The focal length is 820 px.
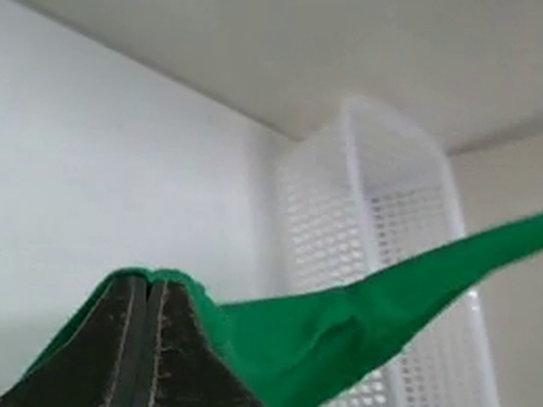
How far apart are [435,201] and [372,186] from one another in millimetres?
72

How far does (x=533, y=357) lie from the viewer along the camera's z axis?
907 mm

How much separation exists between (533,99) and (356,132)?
198 millimetres

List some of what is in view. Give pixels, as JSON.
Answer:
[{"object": "basket", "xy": [385, 241]}]

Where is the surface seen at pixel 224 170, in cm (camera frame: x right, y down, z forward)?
(-4.4, -3.0, 74.9)

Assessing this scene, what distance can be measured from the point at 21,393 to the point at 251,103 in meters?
0.708

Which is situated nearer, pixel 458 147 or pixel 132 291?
pixel 132 291

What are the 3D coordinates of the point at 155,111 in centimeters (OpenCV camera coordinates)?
(-9.8, -7.7, 68.1)

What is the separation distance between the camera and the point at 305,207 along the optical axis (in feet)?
2.594

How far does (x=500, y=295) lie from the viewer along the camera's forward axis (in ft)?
3.083

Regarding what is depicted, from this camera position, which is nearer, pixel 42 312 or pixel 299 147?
pixel 42 312

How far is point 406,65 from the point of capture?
767 mm

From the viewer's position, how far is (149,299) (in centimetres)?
12.9

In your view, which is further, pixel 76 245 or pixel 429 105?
pixel 429 105

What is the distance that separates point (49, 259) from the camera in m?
0.536

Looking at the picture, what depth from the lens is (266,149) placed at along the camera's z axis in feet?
2.707

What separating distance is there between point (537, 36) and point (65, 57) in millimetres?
419

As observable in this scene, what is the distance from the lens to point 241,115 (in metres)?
0.798
